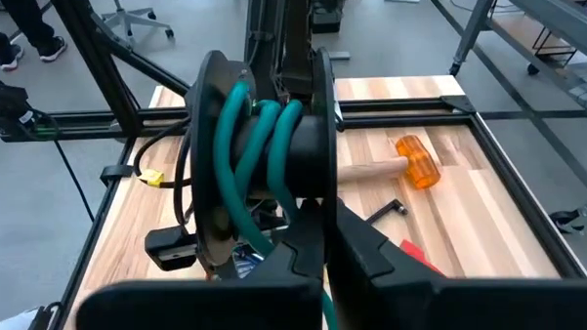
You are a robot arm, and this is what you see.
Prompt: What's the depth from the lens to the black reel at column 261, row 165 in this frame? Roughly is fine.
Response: 0.1 m

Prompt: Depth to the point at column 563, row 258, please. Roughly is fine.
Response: 0.5 m

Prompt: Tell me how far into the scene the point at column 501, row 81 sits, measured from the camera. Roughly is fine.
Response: 2.1 m

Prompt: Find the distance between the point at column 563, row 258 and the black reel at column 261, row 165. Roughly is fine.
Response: 0.6 m

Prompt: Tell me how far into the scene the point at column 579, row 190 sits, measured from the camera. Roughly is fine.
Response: 1.6 m

